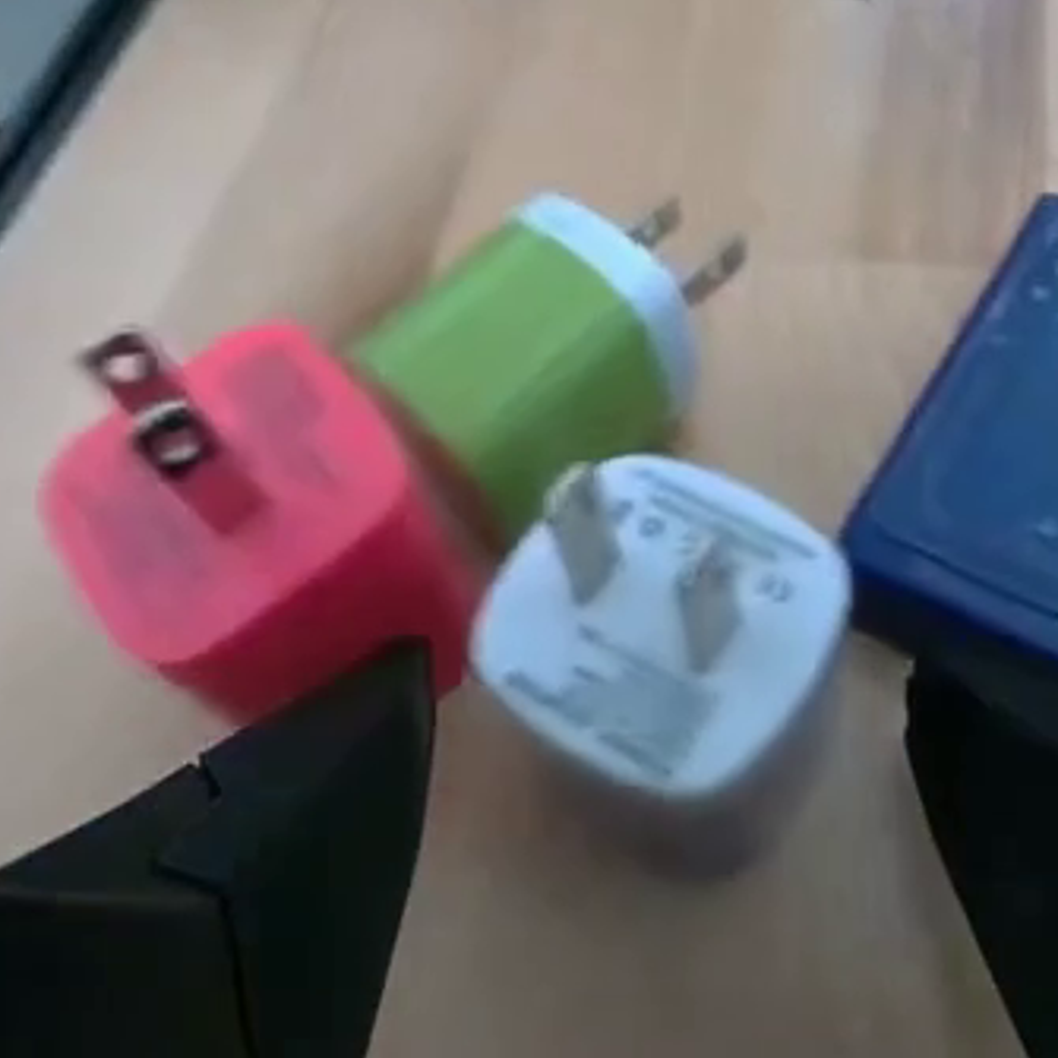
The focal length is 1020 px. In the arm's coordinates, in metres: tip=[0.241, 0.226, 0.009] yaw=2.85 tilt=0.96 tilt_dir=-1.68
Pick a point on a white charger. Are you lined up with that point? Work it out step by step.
White charger: pixel (664, 661)
Spot straight below the gripper: (668, 672)
Offset right in the image ~ 0.002 m
Offset up in the image ~ -0.006 m
Image right, in the arm's axes = (cos(yaw), sin(yaw)) = (cos(2.85), sin(2.85)) = (-0.958, 0.287)
Image up, in the arm's axes = (-sin(yaw), cos(yaw)) = (-0.287, -0.958)
Move = offset right * image right + offset up * image up = 0.002 * (-0.958, 0.287) + (-0.006) * (-0.287, -0.958) = (0.000, 0.006) m
Target = tip + move = (0.241, 0.226) + (0.000, 0.006) = (0.241, 0.232) m
Distance to move = sqrt(0.000**2 + 0.006**2) = 0.006 m
Lined up (within 0.02 m)? 0.006 < 0.02, so yes
